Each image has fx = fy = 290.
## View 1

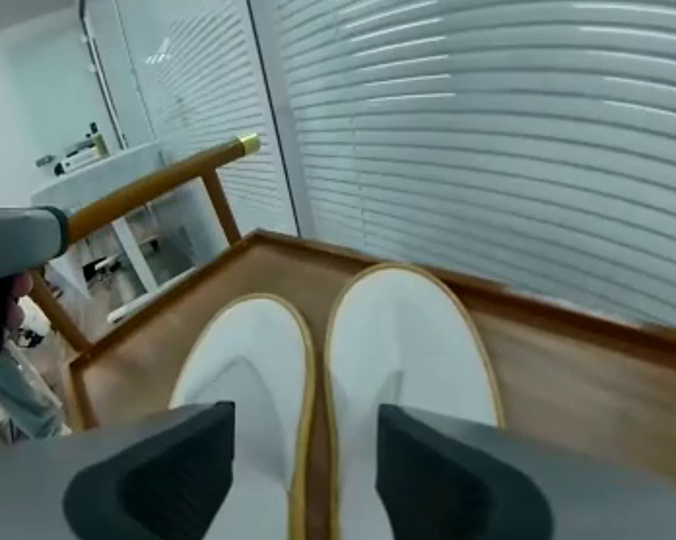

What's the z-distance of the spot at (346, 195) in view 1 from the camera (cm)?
about 53.0 centimeters
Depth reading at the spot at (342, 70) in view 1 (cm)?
about 39.1 centimeters
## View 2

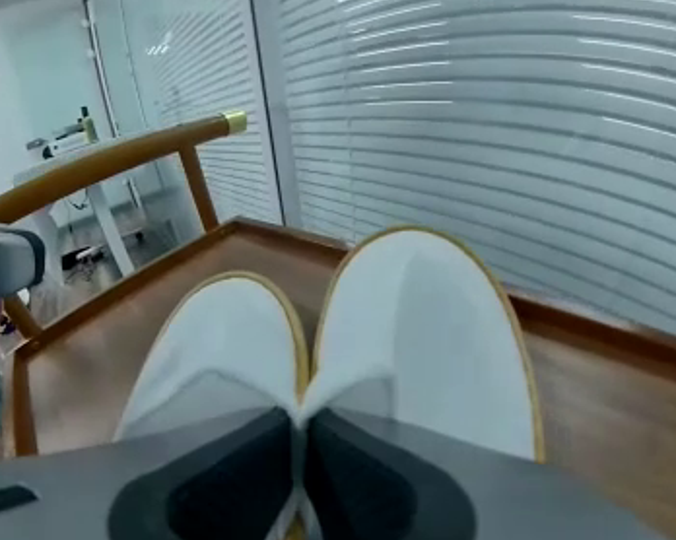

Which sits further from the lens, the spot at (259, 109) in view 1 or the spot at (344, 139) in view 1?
the spot at (259, 109) in view 1
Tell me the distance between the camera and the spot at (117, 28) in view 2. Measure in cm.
about 92.1 centimeters
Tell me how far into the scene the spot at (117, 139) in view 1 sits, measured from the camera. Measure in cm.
about 229.9 centimeters
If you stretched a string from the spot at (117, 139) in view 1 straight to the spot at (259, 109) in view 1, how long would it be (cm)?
about 286.0 centimeters
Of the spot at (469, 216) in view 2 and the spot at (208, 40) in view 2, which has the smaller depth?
the spot at (469, 216) in view 2
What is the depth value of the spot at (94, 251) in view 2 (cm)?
about 169.3 centimeters
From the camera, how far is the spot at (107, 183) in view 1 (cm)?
about 96.1 centimeters
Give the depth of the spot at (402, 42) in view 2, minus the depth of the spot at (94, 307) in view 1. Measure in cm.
-114.6 centimeters
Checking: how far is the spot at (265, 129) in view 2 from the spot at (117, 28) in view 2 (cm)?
about 134.9 centimeters
